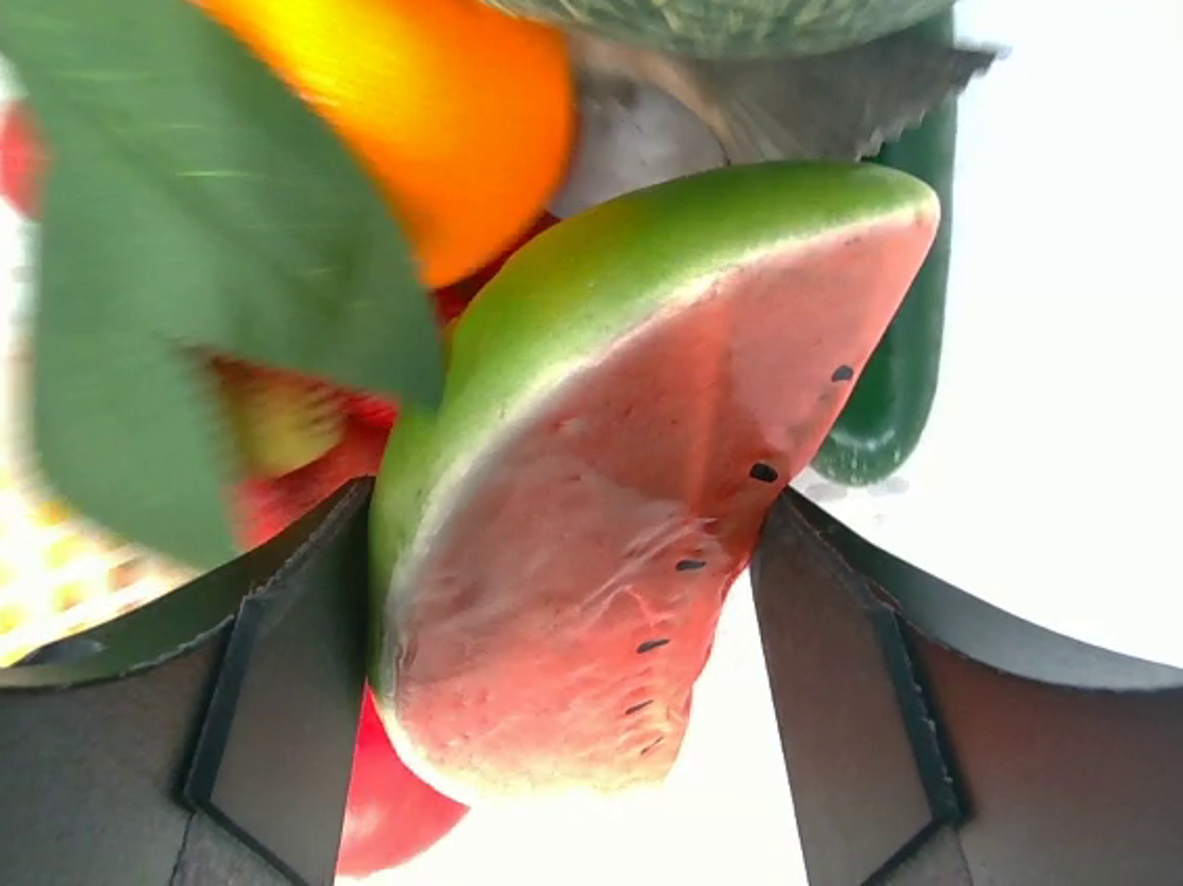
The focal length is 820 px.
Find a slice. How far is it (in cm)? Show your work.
Pixel: (611, 573)
Endpoints: (447, 369), (762, 525)
Span in pixels = sqrt((762 - 447)^2 + (525 - 369)^2) = 352 px
True span: about 5.6 cm
Distance = focal length * true span / span in pixels = 820 * 5.6 / 352 = 13.0 cm
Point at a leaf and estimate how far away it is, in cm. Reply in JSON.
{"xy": [193, 301], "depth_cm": 12.4}
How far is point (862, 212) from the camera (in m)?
0.101
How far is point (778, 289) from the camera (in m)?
0.102
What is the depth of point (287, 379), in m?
0.143
